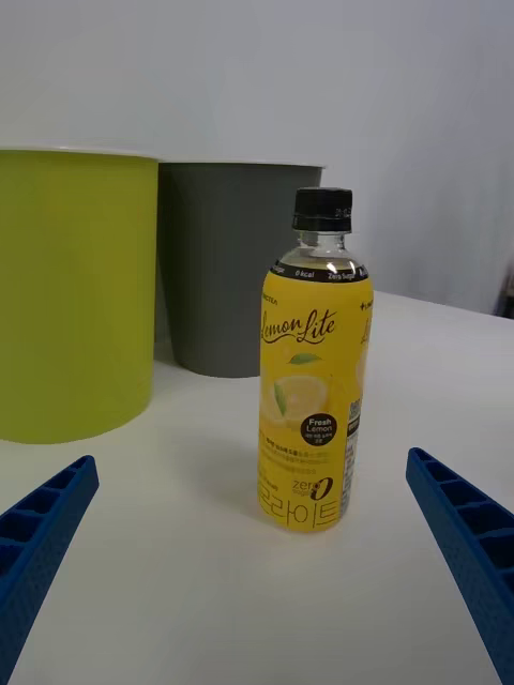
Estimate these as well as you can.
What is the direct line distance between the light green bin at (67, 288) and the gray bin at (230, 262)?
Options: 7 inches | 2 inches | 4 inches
7 inches
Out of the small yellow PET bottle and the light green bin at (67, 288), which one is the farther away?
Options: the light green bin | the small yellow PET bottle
the light green bin
